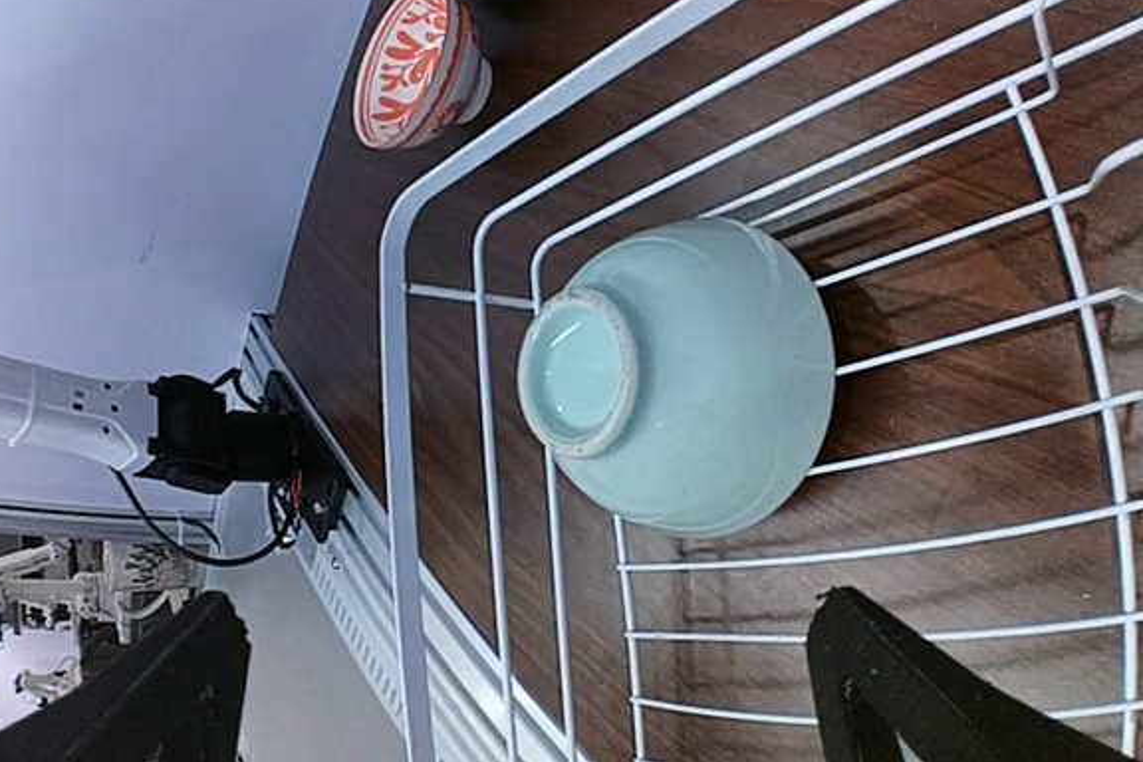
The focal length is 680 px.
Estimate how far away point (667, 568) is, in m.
0.26
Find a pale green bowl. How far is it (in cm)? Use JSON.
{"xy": [677, 368], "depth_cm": 18.9}
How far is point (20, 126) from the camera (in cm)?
51.6
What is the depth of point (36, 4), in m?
0.49
